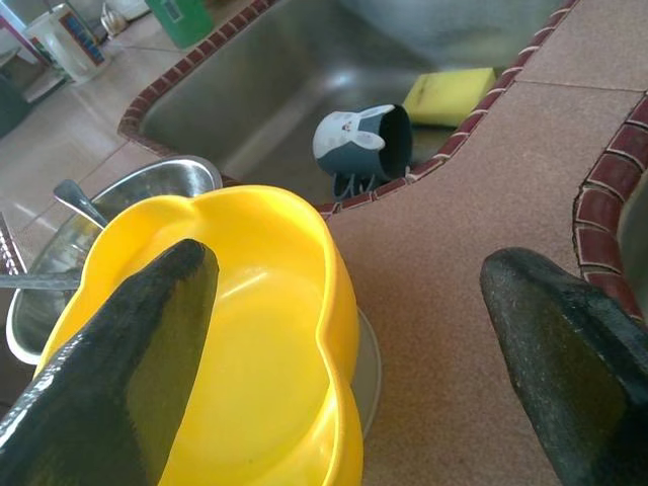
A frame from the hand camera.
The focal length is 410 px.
dist the small grey-blue cup at pixel (365, 148) to the spot at pixel (164, 451)? (in cm) Use a full sentence.
The estimated distance from the spot at pixel (164, 451) to the small grey-blue cup at pixel (365, 148) is 37.8 cm.
Of the small grey-blue cup at pixel (365, 148) and the spot at pixel (243, 276), which one is farther from the camera? Use a full sentence.
Comparing the small grey-blue cup at pixel (365, 148) and the spot at pixel (243, 276), the more distant object is the small grey-blue cup at pixel (365, 148).
which one closer to camera, the spot at pixel (164, 451) or the spot at pixel (406, 433)? Use a full sentence.
In the depth comparison of the spot at pixel (164, 451) and the spot at pixel (406, 433), the closer one is the spot at pixel (164, 451).
